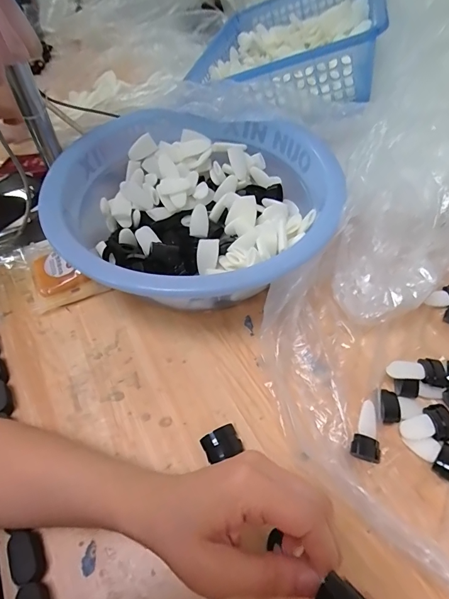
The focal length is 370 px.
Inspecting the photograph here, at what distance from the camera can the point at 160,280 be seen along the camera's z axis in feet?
1.119

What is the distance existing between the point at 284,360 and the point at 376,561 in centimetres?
18.4

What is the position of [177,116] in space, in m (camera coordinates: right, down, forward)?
(-0.068, -0.263, 0.531)

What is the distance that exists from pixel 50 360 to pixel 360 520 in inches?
13.76

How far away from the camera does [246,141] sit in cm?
55.4

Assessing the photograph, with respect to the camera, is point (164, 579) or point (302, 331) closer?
point (164, 579)

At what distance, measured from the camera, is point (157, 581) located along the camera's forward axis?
28.9cm

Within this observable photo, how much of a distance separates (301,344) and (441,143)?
32.8 cm

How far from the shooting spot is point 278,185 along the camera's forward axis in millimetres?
519

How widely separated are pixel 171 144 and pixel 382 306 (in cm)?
38.0

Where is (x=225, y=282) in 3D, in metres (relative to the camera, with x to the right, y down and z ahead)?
(0.001, -0.016, 0.334)

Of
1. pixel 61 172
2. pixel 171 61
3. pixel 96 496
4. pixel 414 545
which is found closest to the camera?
pixel 96 496

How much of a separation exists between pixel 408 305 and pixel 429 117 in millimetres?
260

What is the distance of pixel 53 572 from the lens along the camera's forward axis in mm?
299

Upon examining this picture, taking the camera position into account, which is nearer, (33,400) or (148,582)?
(148,582)

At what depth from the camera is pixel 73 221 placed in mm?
497

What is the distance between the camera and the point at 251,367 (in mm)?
408

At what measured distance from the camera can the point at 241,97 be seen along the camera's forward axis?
1.720 feet

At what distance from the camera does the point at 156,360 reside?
16.20 inches

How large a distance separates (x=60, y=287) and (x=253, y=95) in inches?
14.91

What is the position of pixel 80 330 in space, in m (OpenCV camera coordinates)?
(-0.171, 0.036, 0.439)

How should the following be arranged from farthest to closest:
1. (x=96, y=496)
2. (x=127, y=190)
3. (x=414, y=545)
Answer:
(x=127, y=190) > (x=414, y=545) > (x=96, y=496)
